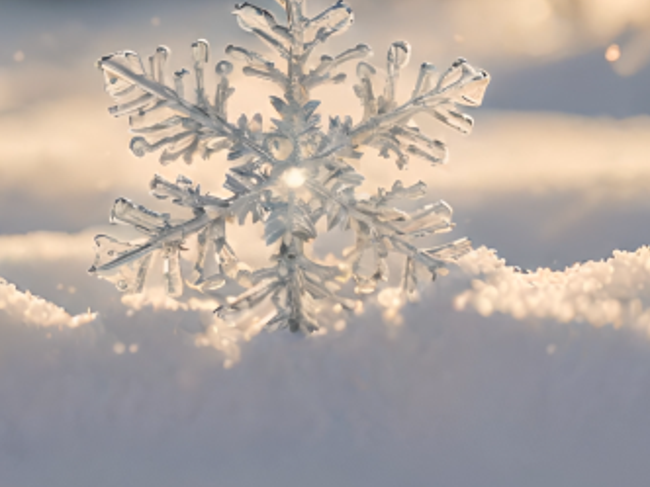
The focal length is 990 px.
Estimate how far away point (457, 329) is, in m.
0.107
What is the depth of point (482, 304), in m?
0.110
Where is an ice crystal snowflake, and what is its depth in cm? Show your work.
Pixel: (284, 163)
Opposite edges: (96, 237), (480, 100)
Size in pixels = √((480 − 96)² + (237 − 100)²) = 408 px
Real size ≈ 4.8 cm
Depth = focal length × real size / size in pixels = 990 × 4.8 / 408 = 11.6 cm
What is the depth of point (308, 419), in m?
0.101
